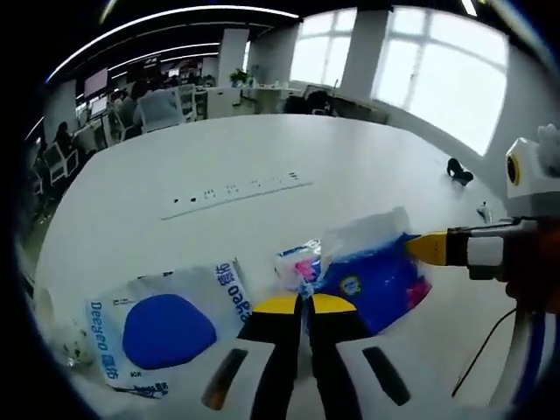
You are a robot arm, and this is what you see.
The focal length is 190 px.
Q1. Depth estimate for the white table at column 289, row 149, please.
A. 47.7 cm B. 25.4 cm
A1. A. 47.7 cm

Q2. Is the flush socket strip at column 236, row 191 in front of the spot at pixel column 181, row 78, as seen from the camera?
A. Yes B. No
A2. A. Yes

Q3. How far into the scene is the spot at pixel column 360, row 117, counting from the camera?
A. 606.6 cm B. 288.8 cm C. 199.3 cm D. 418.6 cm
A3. C. 199.3 cm

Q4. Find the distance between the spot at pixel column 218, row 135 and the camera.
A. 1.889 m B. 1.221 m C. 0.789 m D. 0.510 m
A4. D. 0.510 m

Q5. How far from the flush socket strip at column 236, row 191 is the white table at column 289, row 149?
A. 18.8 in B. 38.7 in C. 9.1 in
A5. C. 9.1 in

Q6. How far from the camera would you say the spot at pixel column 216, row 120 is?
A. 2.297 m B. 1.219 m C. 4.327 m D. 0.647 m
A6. D. 0.647 m

